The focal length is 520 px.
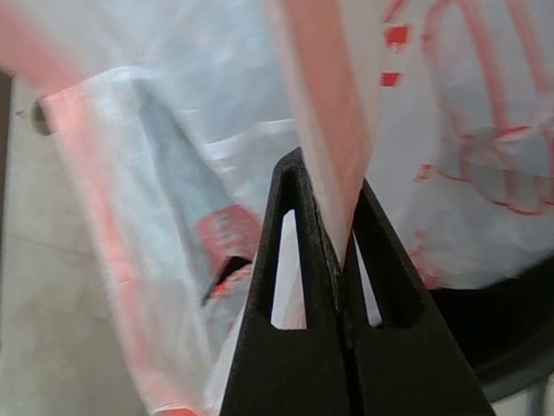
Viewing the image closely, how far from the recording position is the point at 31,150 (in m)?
0.730

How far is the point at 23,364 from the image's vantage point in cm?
76.0

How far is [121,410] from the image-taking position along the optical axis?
66.2 cm

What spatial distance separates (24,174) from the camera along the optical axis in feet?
2.427

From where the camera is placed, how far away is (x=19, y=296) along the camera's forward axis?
2.481 ft

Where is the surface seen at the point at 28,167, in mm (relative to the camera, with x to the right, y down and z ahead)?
(-358, -58, 733)

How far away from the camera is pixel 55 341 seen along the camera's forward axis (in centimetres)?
72.1

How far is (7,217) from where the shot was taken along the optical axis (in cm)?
77.6

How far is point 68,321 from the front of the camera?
2.307 feet

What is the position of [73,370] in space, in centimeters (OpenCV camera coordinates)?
(-27.9, 22.2, 70.6)

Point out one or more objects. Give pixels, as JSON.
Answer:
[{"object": "new bag", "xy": [161, 57]}]
